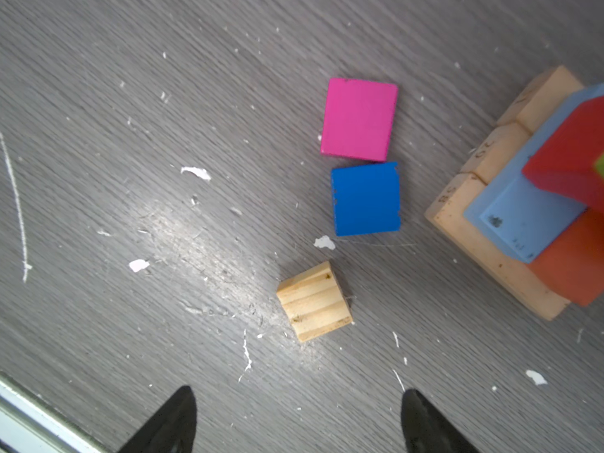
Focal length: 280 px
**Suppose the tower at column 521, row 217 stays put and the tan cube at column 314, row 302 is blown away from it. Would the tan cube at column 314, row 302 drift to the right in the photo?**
no

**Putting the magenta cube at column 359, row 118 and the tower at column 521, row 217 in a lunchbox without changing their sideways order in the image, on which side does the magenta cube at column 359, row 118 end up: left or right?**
left

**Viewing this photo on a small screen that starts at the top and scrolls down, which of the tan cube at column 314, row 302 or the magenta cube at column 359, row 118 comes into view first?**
the magenta cube

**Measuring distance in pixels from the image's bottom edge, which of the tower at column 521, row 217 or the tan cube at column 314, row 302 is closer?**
the tan cube

